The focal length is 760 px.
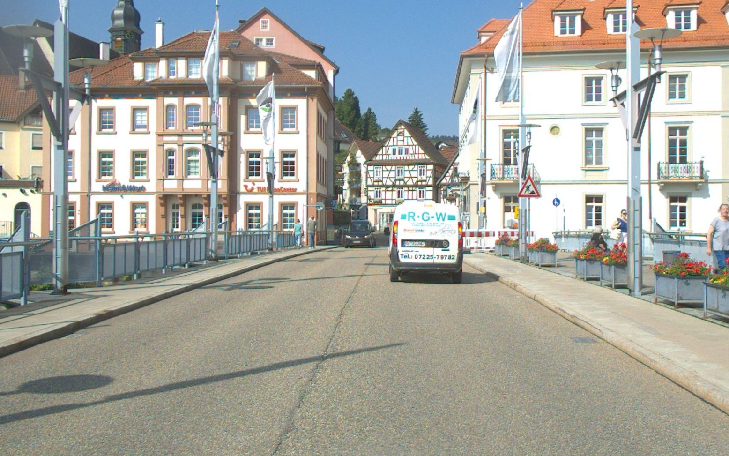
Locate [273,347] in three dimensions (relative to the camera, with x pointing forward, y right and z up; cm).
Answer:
(907, -108, -136)

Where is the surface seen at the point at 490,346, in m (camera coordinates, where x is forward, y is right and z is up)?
(9.04, 1.51, -1.36)

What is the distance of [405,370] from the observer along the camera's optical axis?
7.69 meters

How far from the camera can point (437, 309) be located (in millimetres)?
12735

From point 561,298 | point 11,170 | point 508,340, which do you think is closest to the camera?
point 508,340

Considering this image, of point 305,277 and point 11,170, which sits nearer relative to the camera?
point 305,277

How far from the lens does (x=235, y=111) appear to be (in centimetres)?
5343

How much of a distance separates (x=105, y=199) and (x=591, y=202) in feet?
110

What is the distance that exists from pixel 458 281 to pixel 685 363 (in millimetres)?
10763

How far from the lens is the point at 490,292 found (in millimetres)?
15942

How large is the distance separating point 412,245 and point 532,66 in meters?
27.3

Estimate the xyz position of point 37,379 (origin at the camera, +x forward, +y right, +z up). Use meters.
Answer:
(7.48, -3.16, -1.39)

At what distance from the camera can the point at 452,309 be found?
12847 mm

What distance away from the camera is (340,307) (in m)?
12.9

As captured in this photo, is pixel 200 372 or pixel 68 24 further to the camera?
pixel 68 24

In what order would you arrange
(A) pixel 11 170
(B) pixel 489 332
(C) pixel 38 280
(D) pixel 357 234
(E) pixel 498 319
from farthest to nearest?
(A) pixel 11 170
(D) pixel 357 234
(C) pixel 38 280
(E) pixel 498 319
(B) pixel 489 332

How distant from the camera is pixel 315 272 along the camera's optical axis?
21.7m

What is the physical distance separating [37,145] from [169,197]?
2084cm

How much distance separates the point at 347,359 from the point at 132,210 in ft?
160

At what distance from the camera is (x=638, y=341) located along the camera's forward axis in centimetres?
874

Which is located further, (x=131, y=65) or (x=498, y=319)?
(x=131, y=65)

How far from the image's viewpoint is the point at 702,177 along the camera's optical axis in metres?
39.5

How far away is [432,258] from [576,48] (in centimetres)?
2752
